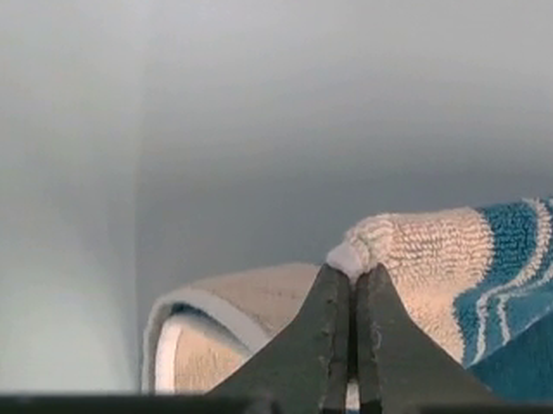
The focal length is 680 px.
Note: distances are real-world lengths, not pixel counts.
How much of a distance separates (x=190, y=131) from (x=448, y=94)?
13.1 cm

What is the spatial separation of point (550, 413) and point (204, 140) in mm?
237

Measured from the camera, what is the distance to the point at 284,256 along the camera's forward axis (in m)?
0.267

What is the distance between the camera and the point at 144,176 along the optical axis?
0.251 meters

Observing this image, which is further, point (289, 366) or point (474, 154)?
point (474, 154)

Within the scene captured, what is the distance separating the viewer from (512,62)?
1.109 feet

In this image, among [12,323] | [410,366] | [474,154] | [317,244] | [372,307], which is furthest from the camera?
[474,154]

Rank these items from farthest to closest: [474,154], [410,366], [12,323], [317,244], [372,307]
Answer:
[474,154] > [317,244] > [12,323] > [372,307] > [410,366]

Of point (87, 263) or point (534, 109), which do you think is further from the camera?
point (534, 109)

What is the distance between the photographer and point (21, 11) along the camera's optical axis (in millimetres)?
243

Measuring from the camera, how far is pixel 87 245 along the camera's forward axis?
0.783 feet

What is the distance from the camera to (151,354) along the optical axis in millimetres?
239

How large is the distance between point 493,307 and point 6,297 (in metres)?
0.153

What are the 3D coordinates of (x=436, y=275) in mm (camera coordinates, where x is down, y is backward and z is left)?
(16, -150, -37)

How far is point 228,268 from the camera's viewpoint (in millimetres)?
257

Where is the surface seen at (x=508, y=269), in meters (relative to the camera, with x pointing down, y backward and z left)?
(0.016, -0.162, -0.058)

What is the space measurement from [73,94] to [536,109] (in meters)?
0.230

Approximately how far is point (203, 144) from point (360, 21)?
9.8cm

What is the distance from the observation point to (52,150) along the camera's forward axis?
0.239 meters

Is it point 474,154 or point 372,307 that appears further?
point 474,154

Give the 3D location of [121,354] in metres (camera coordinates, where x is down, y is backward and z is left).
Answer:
(0.050, -0.237, 0.052)

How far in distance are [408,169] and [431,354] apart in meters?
0.215

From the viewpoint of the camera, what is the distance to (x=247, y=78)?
274 millimetres
